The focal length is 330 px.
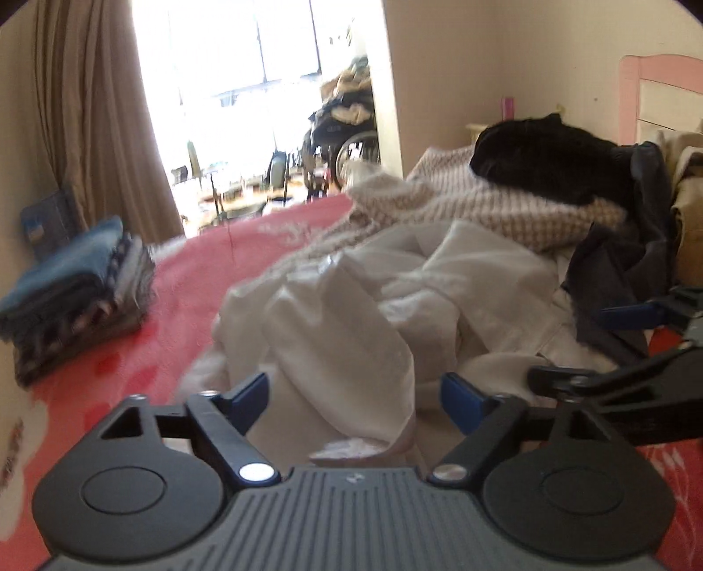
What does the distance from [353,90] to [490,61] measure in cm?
82.8

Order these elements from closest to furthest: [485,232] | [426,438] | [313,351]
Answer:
[426,438] → [313,351] → [485,232]

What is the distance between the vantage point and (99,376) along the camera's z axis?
29.0cm

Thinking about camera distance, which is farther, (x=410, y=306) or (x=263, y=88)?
(x=263, y=88)

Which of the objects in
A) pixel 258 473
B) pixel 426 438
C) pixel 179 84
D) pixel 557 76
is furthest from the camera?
pixel 179 84

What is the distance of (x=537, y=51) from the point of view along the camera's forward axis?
1.17 meters

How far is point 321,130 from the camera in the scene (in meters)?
1.76

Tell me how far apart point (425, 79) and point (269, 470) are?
5.826ft

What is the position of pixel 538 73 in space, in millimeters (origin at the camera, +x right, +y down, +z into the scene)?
(1012, -1245, 1238)

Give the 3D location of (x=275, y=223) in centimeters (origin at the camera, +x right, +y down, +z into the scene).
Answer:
(-14.7, -14.5, 59.0)

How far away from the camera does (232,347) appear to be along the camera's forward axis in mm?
253

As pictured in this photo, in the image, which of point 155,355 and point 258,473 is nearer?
point 258,473

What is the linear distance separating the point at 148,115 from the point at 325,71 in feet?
5.96

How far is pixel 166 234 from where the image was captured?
1.28m

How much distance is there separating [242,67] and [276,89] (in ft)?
1.24

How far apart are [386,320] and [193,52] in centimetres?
300.2

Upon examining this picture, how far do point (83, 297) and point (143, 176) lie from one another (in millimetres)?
1147

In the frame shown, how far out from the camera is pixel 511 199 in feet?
1.18

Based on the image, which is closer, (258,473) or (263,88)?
(258,473)

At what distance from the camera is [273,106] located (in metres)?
2.32

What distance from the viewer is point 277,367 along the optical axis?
0.695ft

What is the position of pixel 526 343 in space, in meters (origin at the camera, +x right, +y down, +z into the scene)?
(0.116, 0.029, 0.195)

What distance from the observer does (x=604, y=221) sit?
28.3 centimetres
